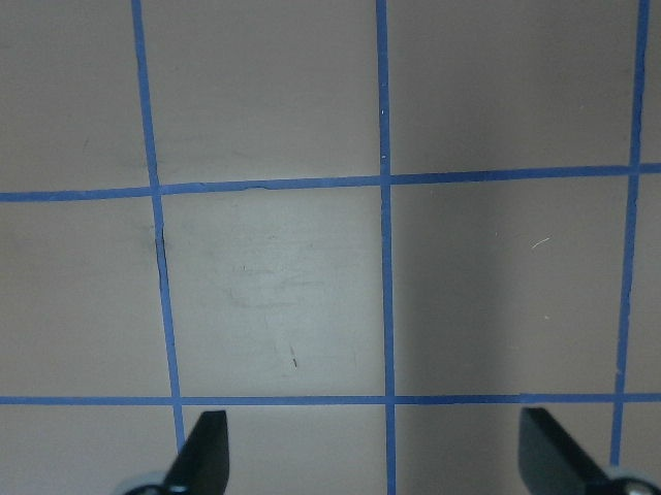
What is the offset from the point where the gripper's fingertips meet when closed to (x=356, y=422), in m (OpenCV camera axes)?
(0.012, 0.137, 0.369)

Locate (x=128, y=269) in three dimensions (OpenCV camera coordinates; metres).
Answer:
(-0.224, 0.025, 0.519)

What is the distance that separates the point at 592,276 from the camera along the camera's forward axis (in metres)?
0.484

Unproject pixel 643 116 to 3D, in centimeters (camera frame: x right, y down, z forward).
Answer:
(29.5, -12.5, 45.4)

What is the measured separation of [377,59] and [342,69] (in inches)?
1.39

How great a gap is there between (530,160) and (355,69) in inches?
7.59

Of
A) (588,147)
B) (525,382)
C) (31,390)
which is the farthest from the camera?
(31,390)

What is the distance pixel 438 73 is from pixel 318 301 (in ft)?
0.851

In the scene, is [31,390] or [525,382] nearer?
[525,382]

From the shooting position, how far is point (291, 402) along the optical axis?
1.745 ft

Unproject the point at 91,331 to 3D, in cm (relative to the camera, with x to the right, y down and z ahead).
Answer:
(-27.3, 9.5, 53.5)

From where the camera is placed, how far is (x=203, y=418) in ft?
0.455

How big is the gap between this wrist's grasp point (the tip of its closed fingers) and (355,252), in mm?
341

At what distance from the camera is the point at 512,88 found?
45.9 centimetres

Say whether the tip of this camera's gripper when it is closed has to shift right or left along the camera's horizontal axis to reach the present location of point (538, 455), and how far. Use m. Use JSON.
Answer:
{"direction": "right", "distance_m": 0.044}

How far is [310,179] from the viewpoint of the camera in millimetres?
487

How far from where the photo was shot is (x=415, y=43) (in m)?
0.458

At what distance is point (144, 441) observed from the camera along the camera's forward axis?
1.817ft

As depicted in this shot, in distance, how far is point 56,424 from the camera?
0.558 meters

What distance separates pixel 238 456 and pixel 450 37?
1.647 ft

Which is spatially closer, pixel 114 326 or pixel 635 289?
pixel 635 289

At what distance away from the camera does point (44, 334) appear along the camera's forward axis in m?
0.540

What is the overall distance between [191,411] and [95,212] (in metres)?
0.245

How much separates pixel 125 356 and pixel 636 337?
0.549 metres

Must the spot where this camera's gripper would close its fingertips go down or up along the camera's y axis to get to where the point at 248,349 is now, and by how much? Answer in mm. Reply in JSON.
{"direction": "down", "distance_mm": 54}

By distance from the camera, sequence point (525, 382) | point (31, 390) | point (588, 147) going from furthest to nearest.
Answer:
point (31, 390) > point (525, 382) > point (588, 147)

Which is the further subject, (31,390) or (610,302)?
(31,390)
